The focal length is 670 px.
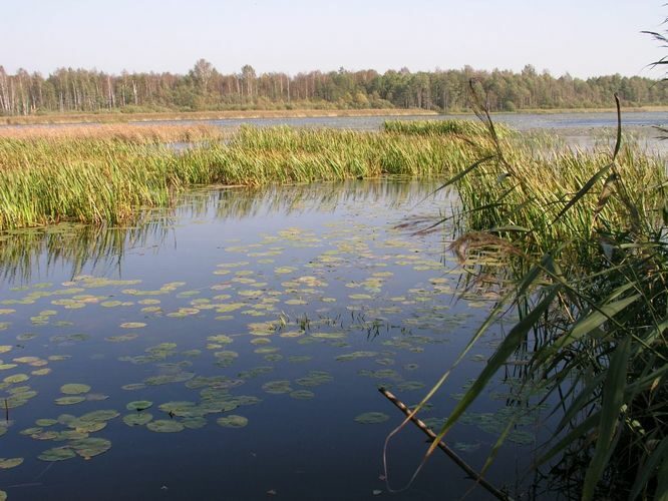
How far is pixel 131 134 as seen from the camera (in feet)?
72.8

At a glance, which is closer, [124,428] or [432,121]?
[124,428]

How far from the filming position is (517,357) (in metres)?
4.27

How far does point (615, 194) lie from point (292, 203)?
28.4 feet

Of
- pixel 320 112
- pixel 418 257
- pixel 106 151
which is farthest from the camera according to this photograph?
pixel 320 112

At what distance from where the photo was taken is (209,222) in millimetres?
9336

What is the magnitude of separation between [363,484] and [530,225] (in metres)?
3.27

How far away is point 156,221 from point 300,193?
3.52 meters

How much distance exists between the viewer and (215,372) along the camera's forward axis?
393cm

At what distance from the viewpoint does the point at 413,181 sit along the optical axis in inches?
556

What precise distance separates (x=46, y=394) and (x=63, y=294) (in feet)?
7.23

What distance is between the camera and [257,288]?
224 inches

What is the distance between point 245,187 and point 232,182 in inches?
22.0

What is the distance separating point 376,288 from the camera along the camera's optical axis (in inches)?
223

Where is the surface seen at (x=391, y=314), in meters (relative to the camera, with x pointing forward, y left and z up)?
(4.97, -0.43, -0.47)

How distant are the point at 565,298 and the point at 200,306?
9.15 ft

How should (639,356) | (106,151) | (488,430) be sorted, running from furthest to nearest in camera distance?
(106,151)
(488,430)
(639,356)

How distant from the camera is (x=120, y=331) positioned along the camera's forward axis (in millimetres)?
4699

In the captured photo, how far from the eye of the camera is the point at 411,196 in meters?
11.7

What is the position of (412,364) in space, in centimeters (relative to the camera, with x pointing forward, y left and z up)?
(399, -47, -68)

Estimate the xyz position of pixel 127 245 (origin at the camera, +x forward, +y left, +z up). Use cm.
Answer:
(774, 237, 5)

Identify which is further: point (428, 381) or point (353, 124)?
point (353, 124)
